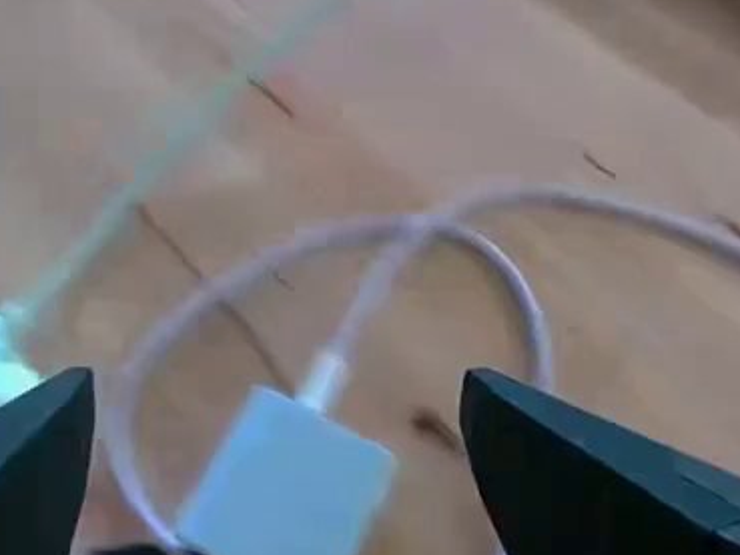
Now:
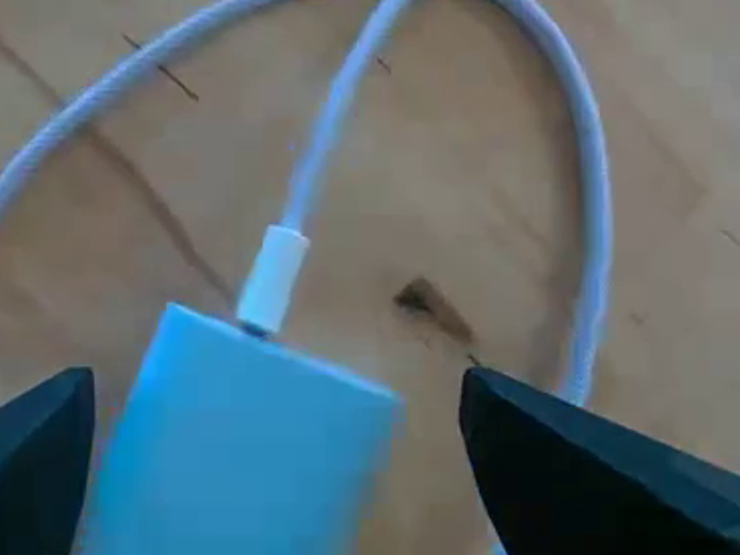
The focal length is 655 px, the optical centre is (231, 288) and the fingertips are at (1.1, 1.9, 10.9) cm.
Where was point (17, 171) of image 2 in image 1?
[175, 324]
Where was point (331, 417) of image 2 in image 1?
[351, 465]
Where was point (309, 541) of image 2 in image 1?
[329, 549]
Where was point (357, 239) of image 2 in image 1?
[387, 378]
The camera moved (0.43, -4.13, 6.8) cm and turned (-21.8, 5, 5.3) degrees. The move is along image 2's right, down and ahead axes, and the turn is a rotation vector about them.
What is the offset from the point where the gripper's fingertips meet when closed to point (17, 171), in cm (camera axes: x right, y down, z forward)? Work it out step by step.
In image 1: (175, 324)
Lens distortion: small
With the camera's turn undone = (175, 324) rotated by (21.8, -5, -5.3) degrees = (103, 74)
Shift in y = 74 − 171 = -97 px
Pixels from centre = 74 − 288 = -214 px
Depth = (focal length × move down − pixels from centre × move ahead) ÷ shift = (655 × (-4.13) − (-214) × 6.8) ÷ (-97) = (-2705.15 − (-1455.2)) ÷ (-97) = -1249.95 ÷ (-97) = 12.9 cm
Right of the camera = (x − centre x) × depth ÷ focal length = (17 − 231) × 12.9 ÷ 655 = -4.2 cm
Down from the camera = (y − centre y) × depth ÷ focal length = (171 − 288) × 12.9 ÷ 655 = -2.3 cm
From the fingertips = (right, down, depth) − fingertips = (-4.2, -2.3, 12.9) − (1.1, 1.9, 10.9) = (-5.3, -4.2, 2.0) cm
Is that point where the fingertips would close? no
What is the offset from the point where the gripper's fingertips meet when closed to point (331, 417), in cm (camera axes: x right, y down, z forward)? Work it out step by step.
In image 1: (351, 465)
Lens distortion: small
With the camera's turn undone = (351, 465) rotated by (21.8, -5, -5.3) degrees = (294, 202)
Shift in y = 202 − 417 = -215 px
Pixels from centre = 202 − 288 = -86 px
Depth = (focal length × move down − pixels from centre × move ahead) ÷ shift = (655 × (-4.13) − (-86) × 6.8) ÷ (-215) = (-2705.15 − (-584.8)) ÷ (-215) = -2120.35 ÷ (-215) = 9.9 cm
Right of the camera = (x − centre x) × depth ÷ focal length = (331 − 231) × 9.9 ÷ 655 = 1.5 cm
Down from the camera = (y − centre y) × depth ÷ focal length = (417 − 288) × 9.9 ÷ 655 = 1.9 cm
From the fingertips = (right, down, depth) − fingertips = (1.5, 1.9, 9.9) − (1.1, 1.9, 10.9) = (0.4, 0.0, -1.0) cm
Is that point where the fingertips would close? yes
